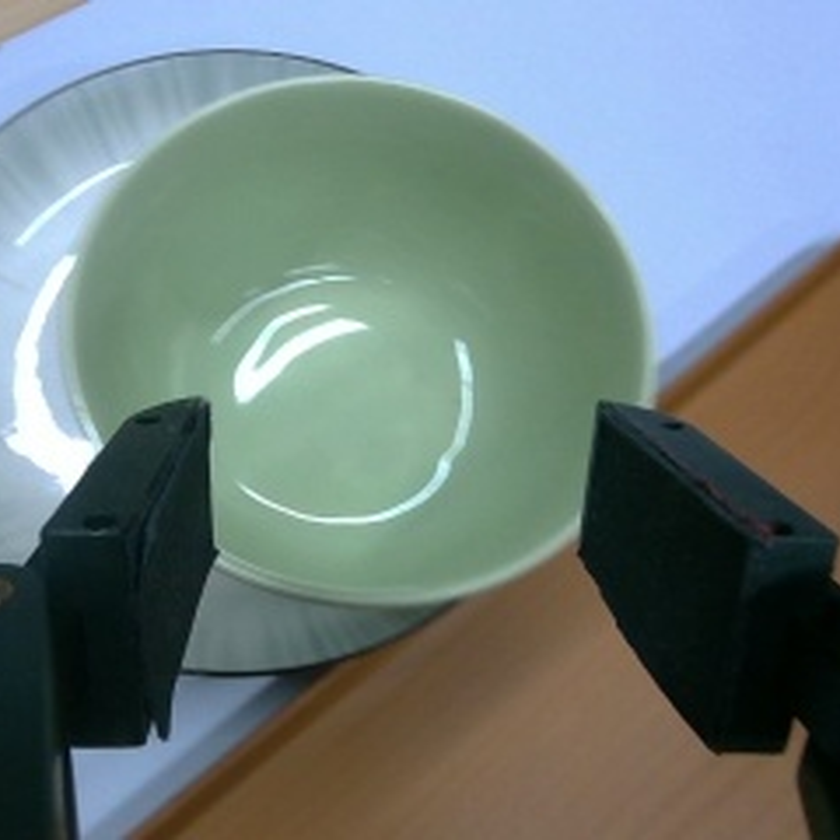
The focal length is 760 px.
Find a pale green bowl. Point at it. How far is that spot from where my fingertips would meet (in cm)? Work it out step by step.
Where the fingertips would meet: pixel (390, 471), depth ≈ 11.4 cm
Pale green bowl: pixel (355, 271), depth ≈ 23.3 cm
Forward = object depth - fingertip depth = 23.3 - 11.4 = 11.9 cm
Right of the fingertips ≈ -0.1 cm
Down from the fingertips ≈ -5.3 cm
Straight-line distance = √(forward² + right² + down²) = √(11.9² + (-0.1)² + (-5.3)²) = 13.0 cm
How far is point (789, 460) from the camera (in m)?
0.231
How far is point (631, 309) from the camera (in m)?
0.185
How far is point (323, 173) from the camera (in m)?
0.208
